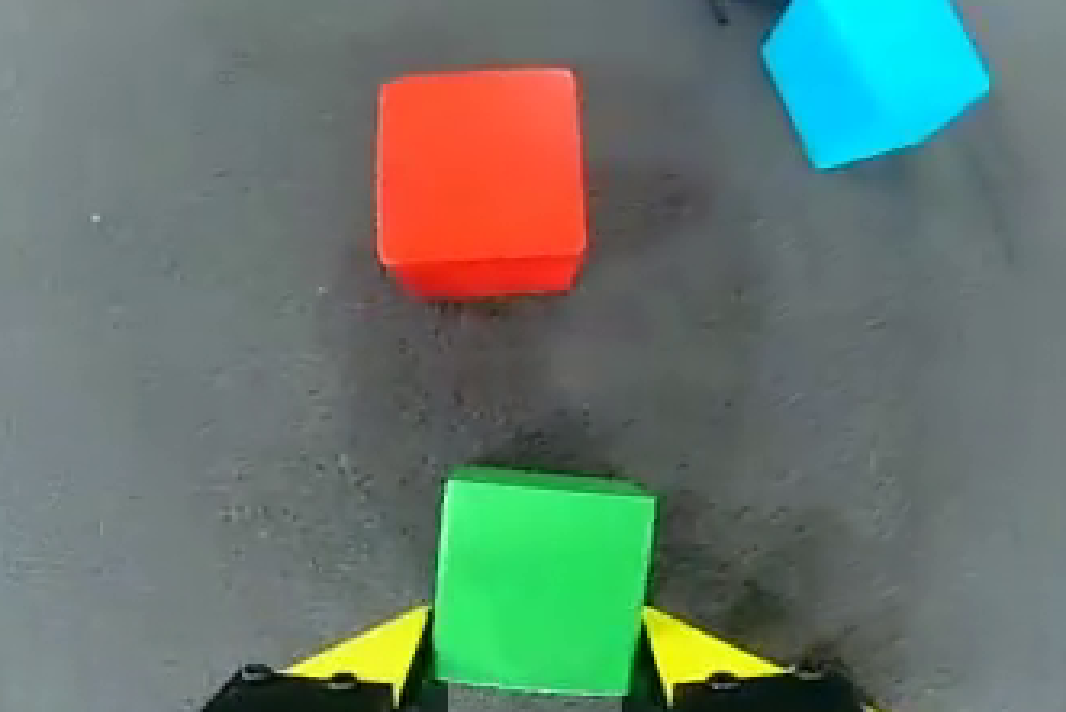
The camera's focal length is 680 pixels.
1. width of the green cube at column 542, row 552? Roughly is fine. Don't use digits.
Three centimetres.
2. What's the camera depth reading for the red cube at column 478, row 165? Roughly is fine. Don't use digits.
Nine centimetres.
